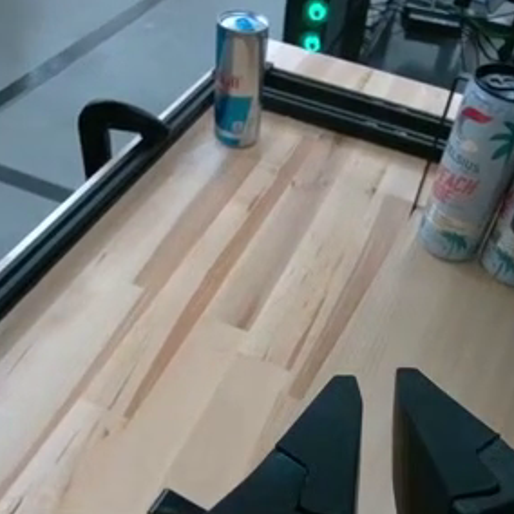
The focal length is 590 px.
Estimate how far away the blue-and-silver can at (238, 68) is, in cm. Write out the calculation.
Physical size ~ 14.2 cm
Edge pixels: (231, 147), (244, 12)
Size in pixels = sqrt((244 - 231)**2 + (147 - 12)**2) = 136 px
Depth = focal length * physical size / size in pixels = 590 * 14.2 / 136 = 61.6 cm
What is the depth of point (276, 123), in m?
0.720
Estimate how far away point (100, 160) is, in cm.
66.4
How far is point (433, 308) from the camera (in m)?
0.479
